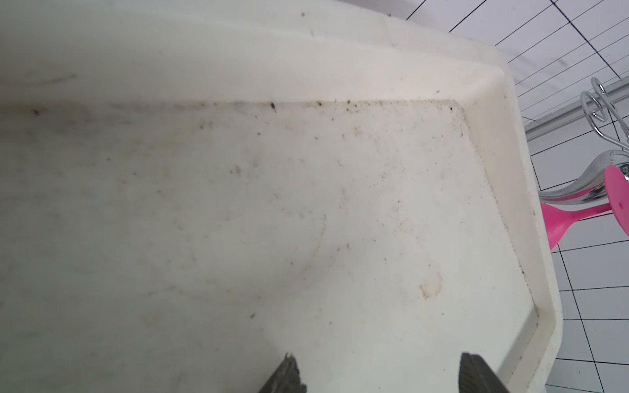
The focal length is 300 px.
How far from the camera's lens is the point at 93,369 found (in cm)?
8.2

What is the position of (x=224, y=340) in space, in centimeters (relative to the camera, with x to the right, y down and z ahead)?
(-2.5, 4.0, 9.6)

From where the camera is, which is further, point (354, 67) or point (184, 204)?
point (354, 67)

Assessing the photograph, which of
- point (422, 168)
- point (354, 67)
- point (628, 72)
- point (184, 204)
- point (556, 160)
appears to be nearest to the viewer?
point (184, 204)

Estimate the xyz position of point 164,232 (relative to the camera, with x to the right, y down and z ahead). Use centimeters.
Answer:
(-4.1, 1.0, 9.5)

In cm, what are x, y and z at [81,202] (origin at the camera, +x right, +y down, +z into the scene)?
(-5.6, 0.1, 8.8)

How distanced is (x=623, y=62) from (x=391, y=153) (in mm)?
544

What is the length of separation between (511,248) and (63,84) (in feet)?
0.765

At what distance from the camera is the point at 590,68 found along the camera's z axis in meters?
0.395

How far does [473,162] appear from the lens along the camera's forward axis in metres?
0.187

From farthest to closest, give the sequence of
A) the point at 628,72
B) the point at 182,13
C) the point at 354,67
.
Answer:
the point at 628,72 → the point at 354,67 → the point at 182,13

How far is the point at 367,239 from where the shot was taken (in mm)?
130

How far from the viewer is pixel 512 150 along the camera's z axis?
180 mm

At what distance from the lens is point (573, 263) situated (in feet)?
1.784

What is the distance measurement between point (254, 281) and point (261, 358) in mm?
22

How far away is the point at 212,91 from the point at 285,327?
76 mm

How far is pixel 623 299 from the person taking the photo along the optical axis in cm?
47.2

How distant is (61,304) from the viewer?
82 mm

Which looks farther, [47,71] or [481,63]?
[481,63]

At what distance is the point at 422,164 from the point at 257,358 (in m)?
0.118

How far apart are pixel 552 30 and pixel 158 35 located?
41.5 centimetres

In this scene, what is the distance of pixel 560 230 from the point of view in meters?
0.288

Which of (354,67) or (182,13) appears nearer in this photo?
(182,13)
